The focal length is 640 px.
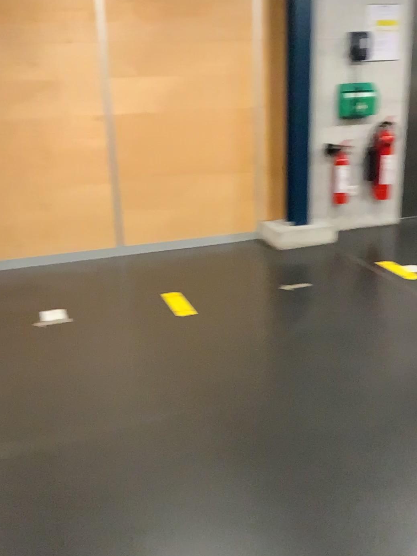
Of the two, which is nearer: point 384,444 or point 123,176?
point 384,444

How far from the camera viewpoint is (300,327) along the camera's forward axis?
3.56 m

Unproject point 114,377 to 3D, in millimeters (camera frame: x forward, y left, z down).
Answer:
(3087, 450, 479)

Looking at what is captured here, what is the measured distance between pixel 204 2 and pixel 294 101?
0.97 meters

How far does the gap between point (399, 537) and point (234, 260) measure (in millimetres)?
2897

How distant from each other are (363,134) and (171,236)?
5.50 feet

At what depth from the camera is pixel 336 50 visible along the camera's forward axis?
181 inches

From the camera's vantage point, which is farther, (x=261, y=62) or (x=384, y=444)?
(x=261, y=62)

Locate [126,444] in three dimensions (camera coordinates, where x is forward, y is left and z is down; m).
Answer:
(2.55, 0.32, 0.66)

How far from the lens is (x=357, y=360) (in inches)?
124

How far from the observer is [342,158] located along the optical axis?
16.0 feet

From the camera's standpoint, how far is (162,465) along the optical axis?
95.0 inches

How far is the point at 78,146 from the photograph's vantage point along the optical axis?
183 inches

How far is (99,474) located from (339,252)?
114 inches

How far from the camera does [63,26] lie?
4376 mm

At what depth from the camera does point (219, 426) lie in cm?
265

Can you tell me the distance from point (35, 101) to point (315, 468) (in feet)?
10.8

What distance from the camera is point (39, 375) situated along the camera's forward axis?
3134 mm

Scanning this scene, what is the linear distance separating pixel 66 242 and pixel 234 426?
2.64m

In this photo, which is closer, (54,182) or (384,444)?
(384,444)

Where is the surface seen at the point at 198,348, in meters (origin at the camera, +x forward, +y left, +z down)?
(3.37, 0.05, 0.37)
